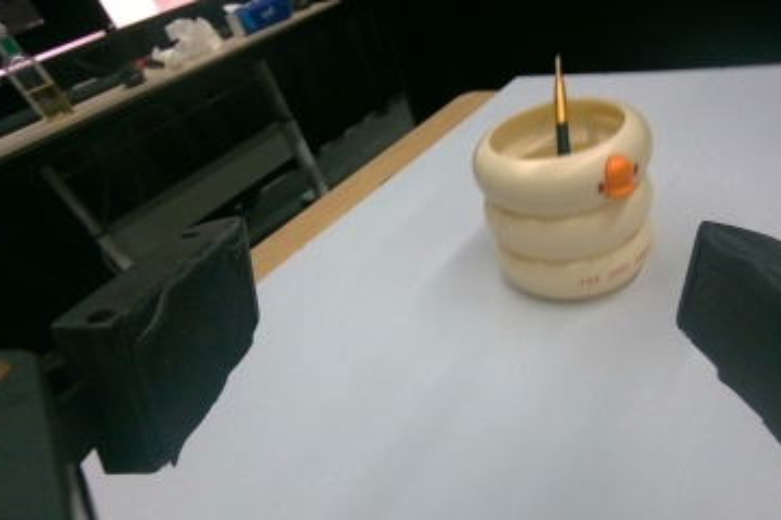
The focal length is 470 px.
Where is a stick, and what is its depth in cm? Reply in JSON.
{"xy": [560, 105], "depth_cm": 29.8}
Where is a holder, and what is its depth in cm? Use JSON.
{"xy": [565, 213], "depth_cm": 25.8}
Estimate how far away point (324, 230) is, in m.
0.511
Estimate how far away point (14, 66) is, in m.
1.013
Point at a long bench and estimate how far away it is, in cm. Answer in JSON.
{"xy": [113, 105], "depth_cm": 100.8}
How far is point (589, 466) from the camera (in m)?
0.219
